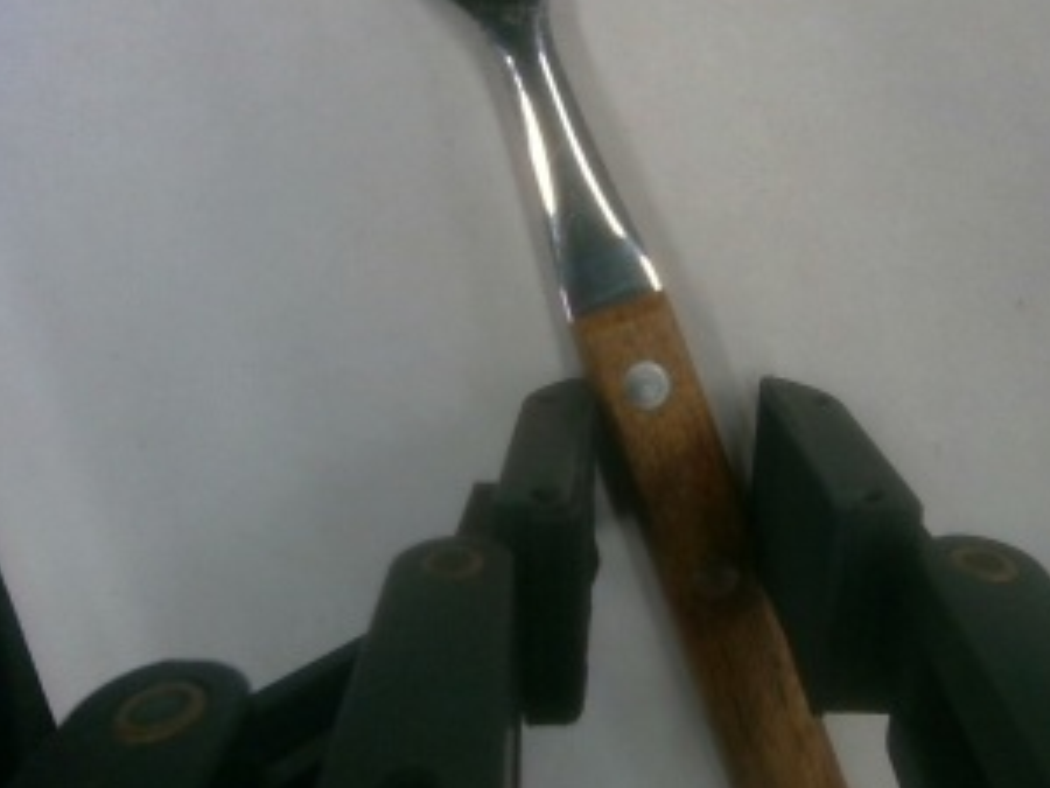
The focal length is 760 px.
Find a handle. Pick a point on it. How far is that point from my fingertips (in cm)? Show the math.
Where the fingertips would meet: at (668, 433), depth ≈ 11.2 cm
Handle: at (782, 765), depth ≈ 10.4 cm
Forward = object depth - fingertip depth = 10.4 - 11.2 = -0.8 cm
Right of the fingertips ≈ 1.5 cm
Down from the fingertips ≈ 4.5 cm
Straight-line distance = √(forward² + right² + down²) = √((-0.8)² + 1.5² + 4.5²) = 4.8 cm
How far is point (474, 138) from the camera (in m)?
0.10
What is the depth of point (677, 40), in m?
0.10
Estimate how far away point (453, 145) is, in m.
0.10
